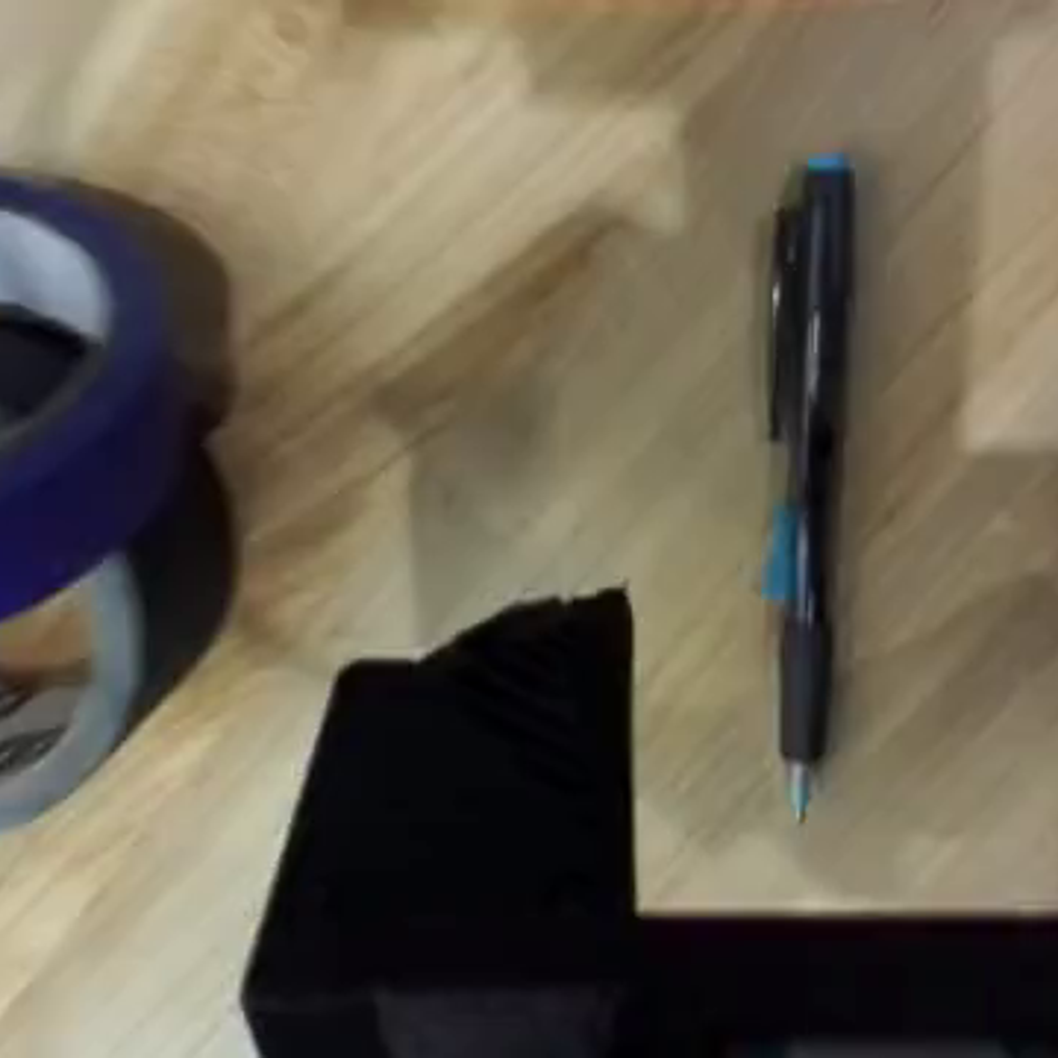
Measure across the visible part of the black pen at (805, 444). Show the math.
Real size ≈ 14.7 cm
Edges: (793, 812), (816, 157)
Size in the image = √((816 - 793)² + (812 - 157)²) = 655 px
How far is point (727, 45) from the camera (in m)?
0.206
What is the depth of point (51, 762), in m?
0.200
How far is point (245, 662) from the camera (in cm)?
24.7
